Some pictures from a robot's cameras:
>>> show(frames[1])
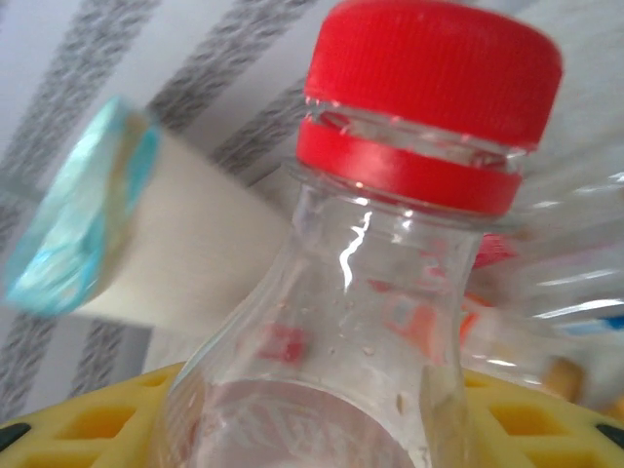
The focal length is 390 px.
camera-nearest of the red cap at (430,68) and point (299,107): red cap at (430,68)
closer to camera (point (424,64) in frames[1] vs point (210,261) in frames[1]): point (424,64) in frames[1]
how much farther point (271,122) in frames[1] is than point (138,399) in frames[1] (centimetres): 57
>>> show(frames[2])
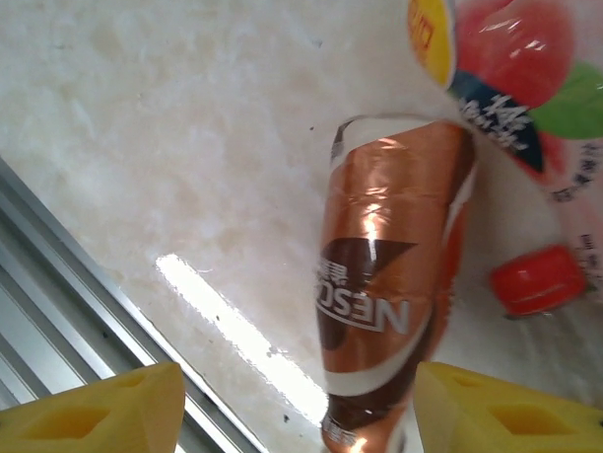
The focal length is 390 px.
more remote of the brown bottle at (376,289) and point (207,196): point (207,196)
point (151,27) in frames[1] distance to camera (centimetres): 51
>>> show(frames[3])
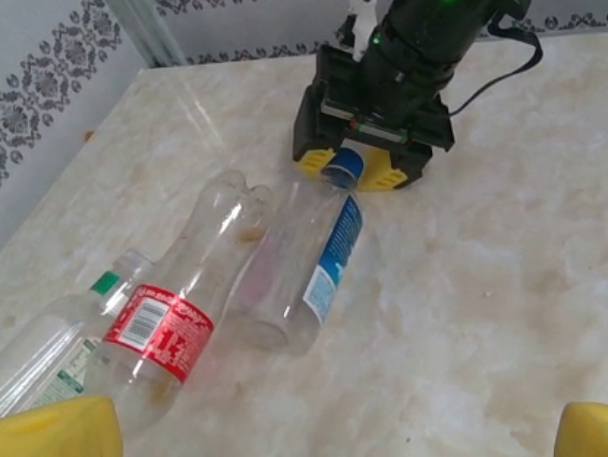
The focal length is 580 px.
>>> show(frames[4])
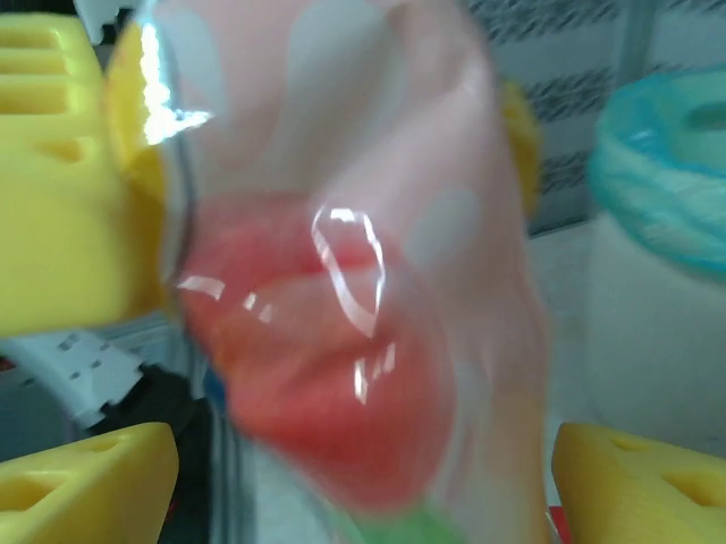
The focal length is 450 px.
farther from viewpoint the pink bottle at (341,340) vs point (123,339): point (123,339)
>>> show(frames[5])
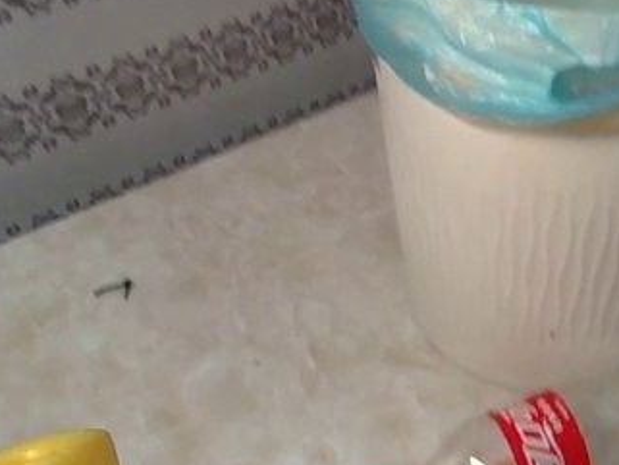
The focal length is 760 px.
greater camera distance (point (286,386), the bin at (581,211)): point (286,386)
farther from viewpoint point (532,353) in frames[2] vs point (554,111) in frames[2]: point (532,353) in frames[2]
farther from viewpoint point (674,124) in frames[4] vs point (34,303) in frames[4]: point (674,124) in frames[4]
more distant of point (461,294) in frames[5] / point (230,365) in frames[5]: point (230,365) in frames[5]
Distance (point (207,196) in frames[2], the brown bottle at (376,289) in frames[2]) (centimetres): 12
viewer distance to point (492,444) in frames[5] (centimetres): 44
